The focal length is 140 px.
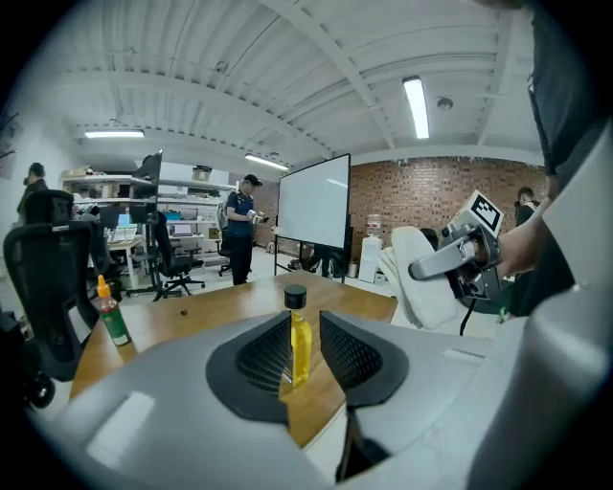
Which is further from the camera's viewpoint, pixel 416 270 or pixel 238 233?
pixel 238 233

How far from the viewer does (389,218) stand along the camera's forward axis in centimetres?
265.8

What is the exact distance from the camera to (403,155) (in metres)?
2.331

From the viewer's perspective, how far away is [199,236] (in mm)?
2359

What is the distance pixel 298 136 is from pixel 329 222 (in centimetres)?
231.1

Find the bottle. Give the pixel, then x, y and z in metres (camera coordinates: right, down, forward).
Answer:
(298, 337), at (-0.011, 0.141, 0.190)

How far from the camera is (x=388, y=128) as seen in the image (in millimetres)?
1973

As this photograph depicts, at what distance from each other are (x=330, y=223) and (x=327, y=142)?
2645 millimetres

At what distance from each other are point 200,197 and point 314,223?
9.034ft

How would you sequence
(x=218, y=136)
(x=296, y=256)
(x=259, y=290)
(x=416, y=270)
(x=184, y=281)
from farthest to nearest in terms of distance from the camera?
1. (x=296, y=256)
2. (x=218, y=136)
3. (x=184, y=281)
4. (x=259, y=290)
5. (x=416, y=270)

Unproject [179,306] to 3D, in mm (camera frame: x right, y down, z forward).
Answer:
(-447, 230, 390)

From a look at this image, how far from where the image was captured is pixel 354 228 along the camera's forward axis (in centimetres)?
316.3

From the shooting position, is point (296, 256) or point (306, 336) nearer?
point (306, 336)

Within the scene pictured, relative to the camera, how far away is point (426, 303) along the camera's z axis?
14.7 cm

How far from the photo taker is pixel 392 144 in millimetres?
2335

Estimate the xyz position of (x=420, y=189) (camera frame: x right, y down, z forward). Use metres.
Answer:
(2.143, -0.998, 2.216)

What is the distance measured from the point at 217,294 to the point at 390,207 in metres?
3.090

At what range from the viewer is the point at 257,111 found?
1794 millimetres
